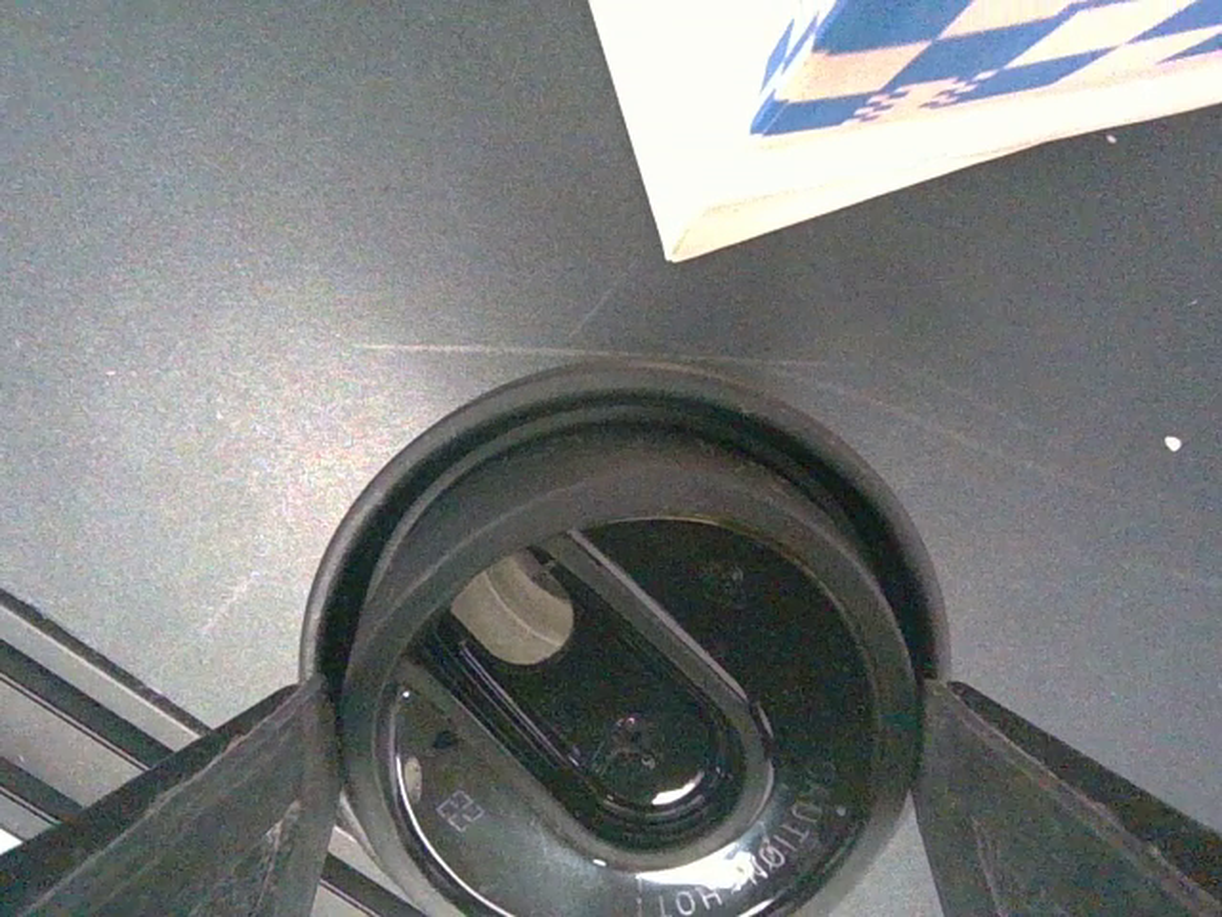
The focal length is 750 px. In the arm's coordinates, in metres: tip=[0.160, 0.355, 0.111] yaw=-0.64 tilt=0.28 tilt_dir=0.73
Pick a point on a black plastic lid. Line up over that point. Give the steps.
Black plastic lid: pixel (631, 669)
Spot straight below the gripper: (625, 721)
Gap right in the image ≈ 0.001 m
Gap up in the image ≈ 0.007 m
Image right, in the arm's axes = (cos(yaw), sin(yaw)) = (cos(-0.64), sin(-0.64)) = (0.802, -0.597)
Image up, in the arm's axes = (-sin(yaw), cos(yaw)) = (0.597, 0.802)
Move = gap right * image right + gap up * image up = 0.001 * (0.802, -0.597) + 0.007 * (0.597, 0.802) = (0.005, 0.005) m
Target = tip + move = (0.160, 0.355) + (0.005, 0.005) = (0.165, 0.360) m
Distance to move = sqrt(0.005^2 + 0.005^2) = 0.007 m
Lined up before moving (within 0.02 m)? 0.007 < 0.02, so yes
